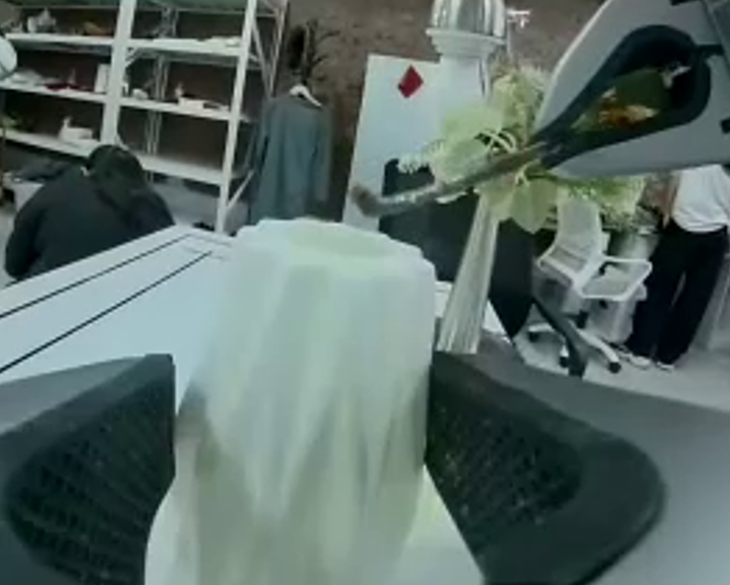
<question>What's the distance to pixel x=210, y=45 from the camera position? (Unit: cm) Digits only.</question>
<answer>224.4</answer>
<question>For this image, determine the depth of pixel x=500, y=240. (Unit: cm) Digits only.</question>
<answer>125.5</answer>
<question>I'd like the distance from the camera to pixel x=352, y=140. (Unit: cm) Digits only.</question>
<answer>291.9</answer>
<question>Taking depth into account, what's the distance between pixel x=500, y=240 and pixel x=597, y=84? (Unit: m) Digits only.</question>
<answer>1.110</answer>
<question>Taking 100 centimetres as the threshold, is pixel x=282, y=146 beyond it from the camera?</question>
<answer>Yes.</answer>
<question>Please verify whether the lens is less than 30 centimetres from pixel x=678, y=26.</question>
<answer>Yes.</answer>
